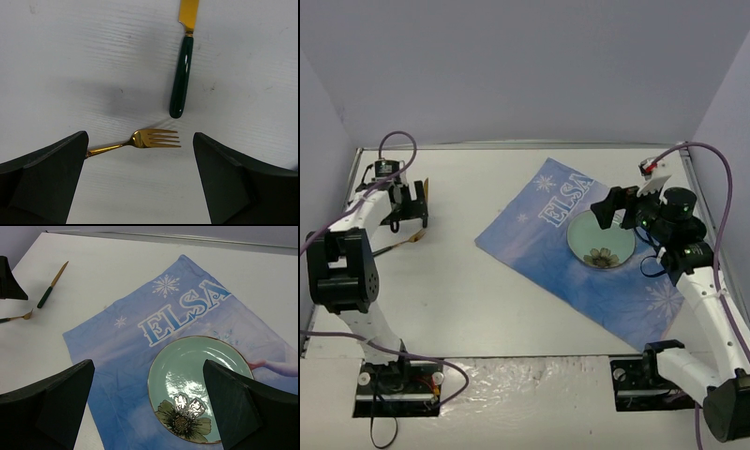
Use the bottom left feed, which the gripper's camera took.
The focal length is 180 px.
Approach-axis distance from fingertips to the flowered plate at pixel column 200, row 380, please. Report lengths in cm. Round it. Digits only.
9
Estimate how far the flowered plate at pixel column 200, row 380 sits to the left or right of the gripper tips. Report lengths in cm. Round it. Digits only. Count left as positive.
-10
